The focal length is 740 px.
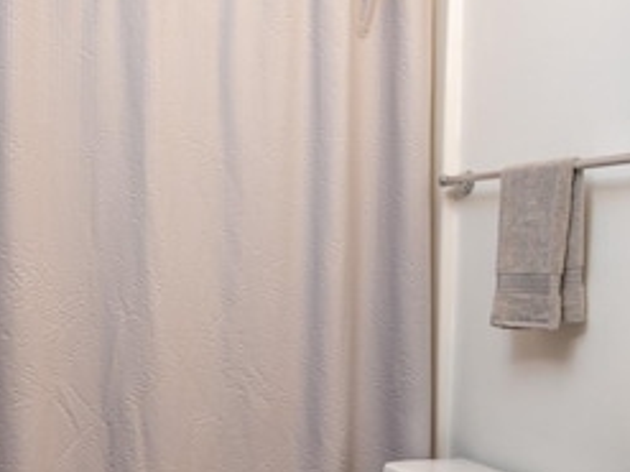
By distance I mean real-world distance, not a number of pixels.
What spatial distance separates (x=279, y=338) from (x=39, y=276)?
602 millimetres

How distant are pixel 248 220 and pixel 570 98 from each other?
0.74m

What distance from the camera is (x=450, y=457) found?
1.91 meters

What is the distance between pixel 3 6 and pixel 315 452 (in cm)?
129

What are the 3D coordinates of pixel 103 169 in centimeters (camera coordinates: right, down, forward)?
(-50, -15, 170)

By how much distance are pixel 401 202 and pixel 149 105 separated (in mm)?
676

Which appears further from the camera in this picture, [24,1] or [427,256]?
[427,256]

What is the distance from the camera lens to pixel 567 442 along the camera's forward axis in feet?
5.01

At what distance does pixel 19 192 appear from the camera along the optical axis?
1.60 metres

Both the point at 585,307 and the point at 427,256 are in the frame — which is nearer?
the point at 585,307

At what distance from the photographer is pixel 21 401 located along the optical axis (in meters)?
1.58

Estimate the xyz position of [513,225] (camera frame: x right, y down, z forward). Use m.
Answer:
(0.39, -0.01, 1.60)

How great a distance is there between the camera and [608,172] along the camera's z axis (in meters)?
1.48

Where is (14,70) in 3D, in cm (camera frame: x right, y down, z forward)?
(-68, -37, 161)

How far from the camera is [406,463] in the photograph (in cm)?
176

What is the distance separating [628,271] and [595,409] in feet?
0.87

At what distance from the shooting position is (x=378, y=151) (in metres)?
1.95

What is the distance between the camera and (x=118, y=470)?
1689 mm

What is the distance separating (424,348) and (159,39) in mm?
1003

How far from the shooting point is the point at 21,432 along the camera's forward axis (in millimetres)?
1576
